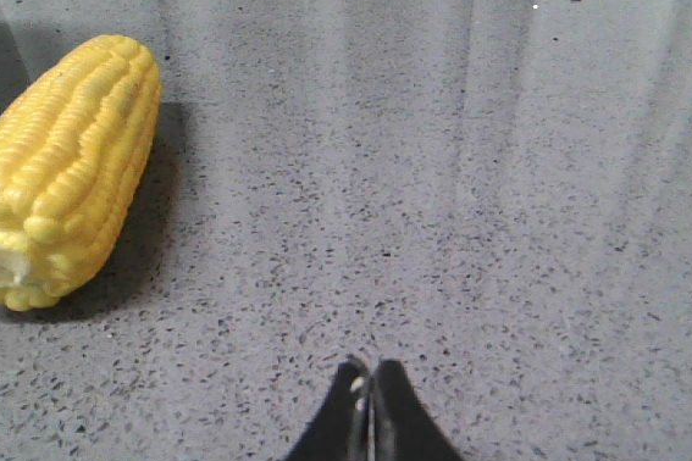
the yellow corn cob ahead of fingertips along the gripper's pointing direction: 7.5 centimetres
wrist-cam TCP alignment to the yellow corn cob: left 9.0 centimetres and up 2.9 centimetres
